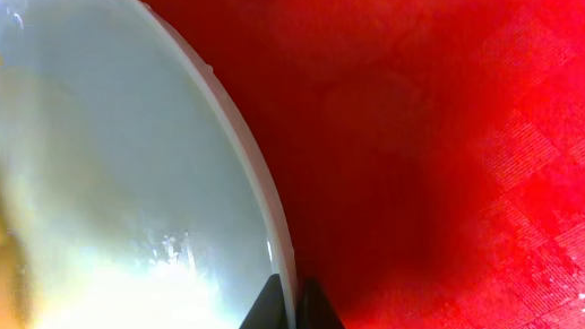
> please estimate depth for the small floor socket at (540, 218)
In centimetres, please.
I don't see a small floor socket.
